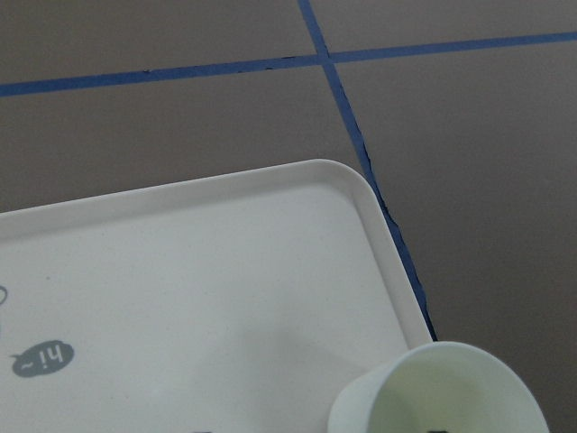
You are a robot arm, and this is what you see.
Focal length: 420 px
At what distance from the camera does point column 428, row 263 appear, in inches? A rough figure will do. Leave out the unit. 11
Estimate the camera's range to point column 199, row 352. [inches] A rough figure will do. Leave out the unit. 9
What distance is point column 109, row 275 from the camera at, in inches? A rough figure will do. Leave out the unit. 9
